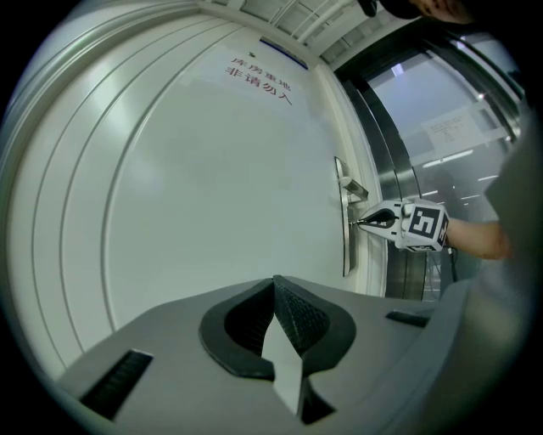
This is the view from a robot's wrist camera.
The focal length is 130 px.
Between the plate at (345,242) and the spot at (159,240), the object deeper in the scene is the plate at (345,242).
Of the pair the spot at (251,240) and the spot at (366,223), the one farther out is the spot at (366,223).
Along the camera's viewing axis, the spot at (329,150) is three hundred thirty-seven millimetres out.
